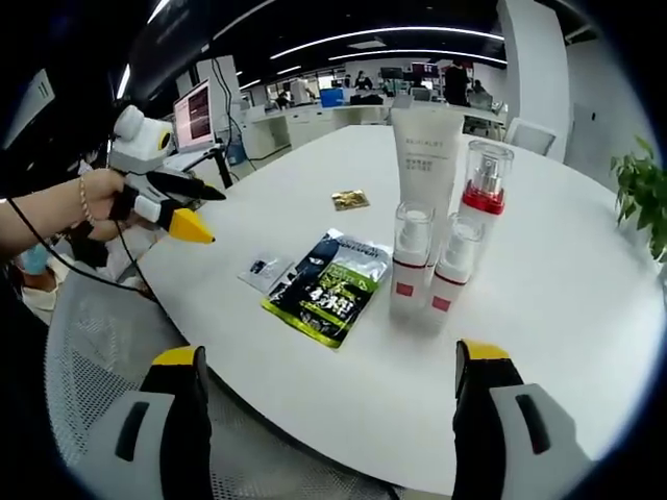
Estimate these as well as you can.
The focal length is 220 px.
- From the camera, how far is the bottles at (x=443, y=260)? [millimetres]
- 145 mm
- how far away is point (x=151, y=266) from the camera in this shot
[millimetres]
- 376 mm
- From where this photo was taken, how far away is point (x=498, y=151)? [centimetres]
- 11.9 cm
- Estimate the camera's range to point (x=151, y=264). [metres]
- 0.382 m
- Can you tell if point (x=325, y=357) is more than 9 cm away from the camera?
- yep
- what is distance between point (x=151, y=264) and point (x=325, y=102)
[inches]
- 112.4 in
